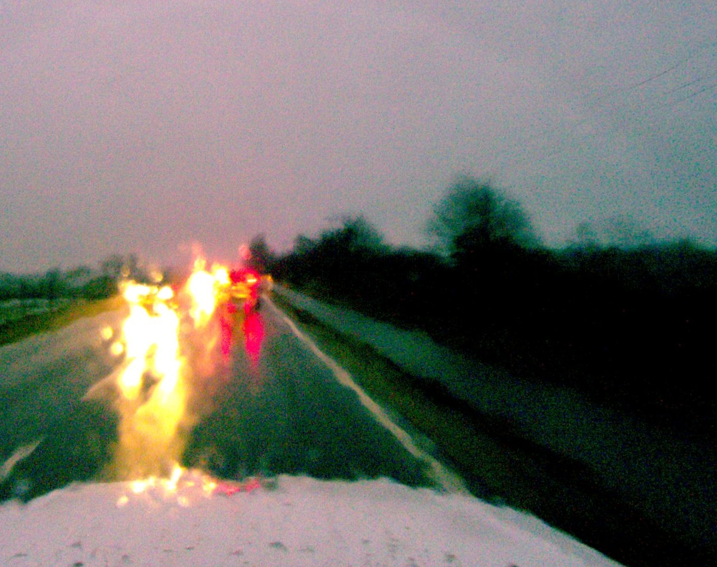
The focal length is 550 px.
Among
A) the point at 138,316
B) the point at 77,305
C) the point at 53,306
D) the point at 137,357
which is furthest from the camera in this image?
the point at 77,305

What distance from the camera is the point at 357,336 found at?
13.6 m

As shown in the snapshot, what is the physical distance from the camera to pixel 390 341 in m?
13.0

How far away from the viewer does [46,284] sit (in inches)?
1000

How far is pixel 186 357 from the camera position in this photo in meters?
9.18

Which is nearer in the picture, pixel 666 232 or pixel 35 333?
pixel 666 232

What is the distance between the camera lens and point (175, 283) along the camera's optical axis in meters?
24.3

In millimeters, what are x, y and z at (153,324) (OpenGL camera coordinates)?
(-9343, -1875, -23732)

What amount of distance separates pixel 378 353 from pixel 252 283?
10.8m

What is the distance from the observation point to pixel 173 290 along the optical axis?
80.3 feet

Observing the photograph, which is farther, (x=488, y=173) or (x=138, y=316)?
(x=488, y=173)

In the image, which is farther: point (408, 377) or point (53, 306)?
point (53, 306)

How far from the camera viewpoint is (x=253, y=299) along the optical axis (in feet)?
68.2

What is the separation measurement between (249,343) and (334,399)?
14.7 metres

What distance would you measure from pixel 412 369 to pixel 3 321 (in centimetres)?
1812

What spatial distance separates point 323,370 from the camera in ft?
27.8

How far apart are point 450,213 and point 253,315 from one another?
11124 mm

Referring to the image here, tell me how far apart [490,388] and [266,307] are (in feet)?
45.4

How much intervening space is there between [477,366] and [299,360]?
9.87ft

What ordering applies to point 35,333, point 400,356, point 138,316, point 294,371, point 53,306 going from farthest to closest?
point 53,306
point 138,316
point 35,333
point 400,356
point 294,371

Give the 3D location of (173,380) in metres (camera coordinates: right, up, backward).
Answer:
(-2.58, -1.35, -7.35)

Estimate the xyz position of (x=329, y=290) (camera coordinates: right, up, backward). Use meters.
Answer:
(-2.10, -0.44, -36.16)

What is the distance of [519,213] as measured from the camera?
2564cm
